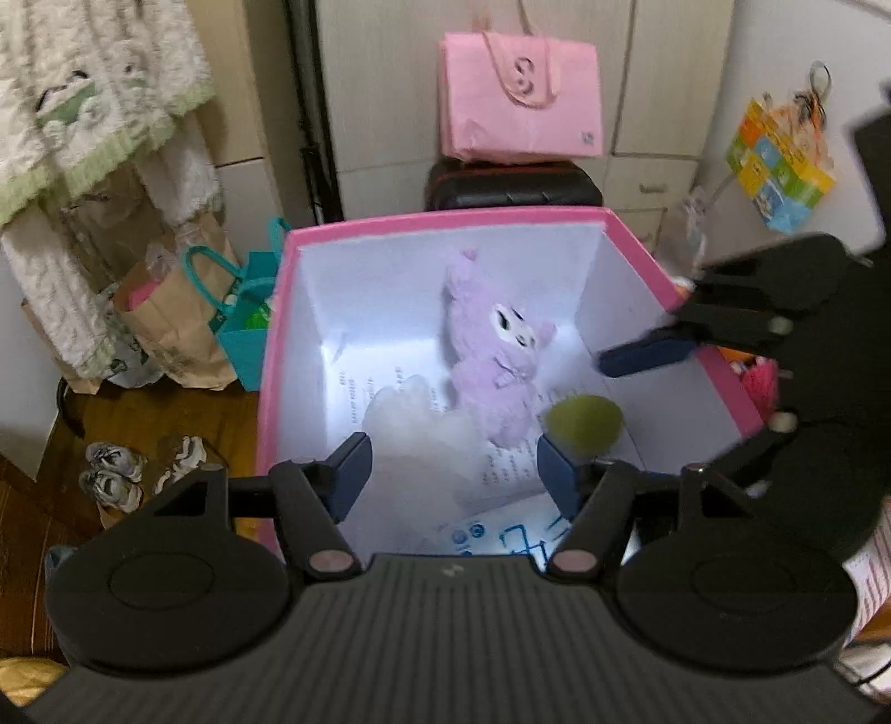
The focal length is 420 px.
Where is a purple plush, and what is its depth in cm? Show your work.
Position in the image: (496, 343)
Edges: (500, 288), (504, 447)
Size in the image = sqrt((504 - 500)^2 + (447 - 288)^2) = 159 px
Physical size ≈ 10.1 cm
Depth = focal length * physical size / size in the image = 420 * 10.1 / 159 = 26.7 cm
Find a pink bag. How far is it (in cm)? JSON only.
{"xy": [518, 99], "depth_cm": 68.0}
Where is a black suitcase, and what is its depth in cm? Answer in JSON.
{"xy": [456, 184], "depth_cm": 74.9}
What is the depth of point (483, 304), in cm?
25.2
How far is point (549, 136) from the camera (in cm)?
71.7
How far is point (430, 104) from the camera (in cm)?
76.1
